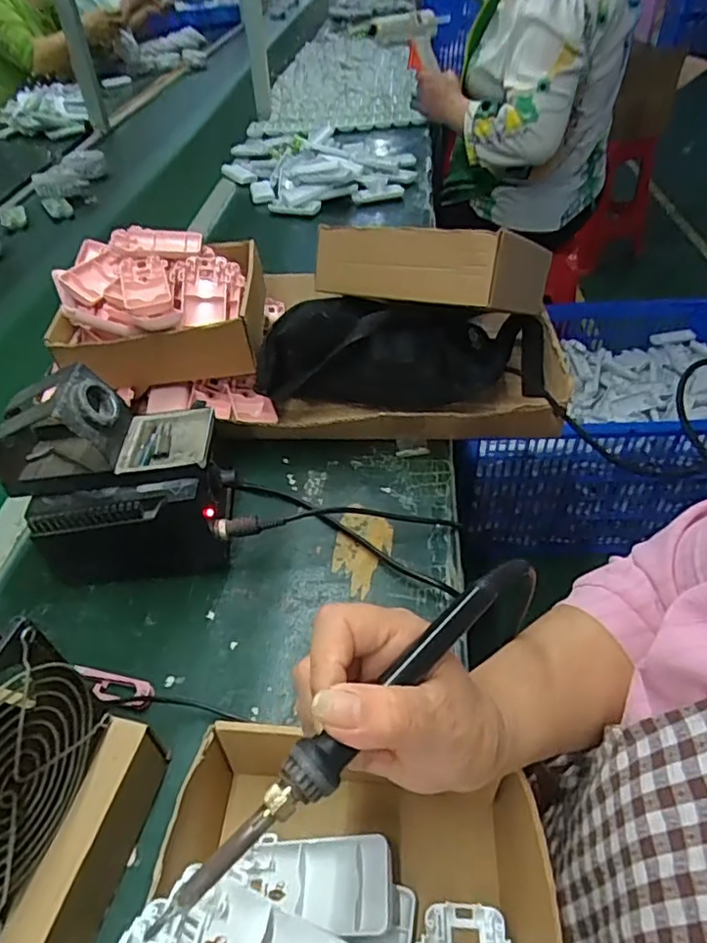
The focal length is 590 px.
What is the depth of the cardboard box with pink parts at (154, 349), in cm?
66.5
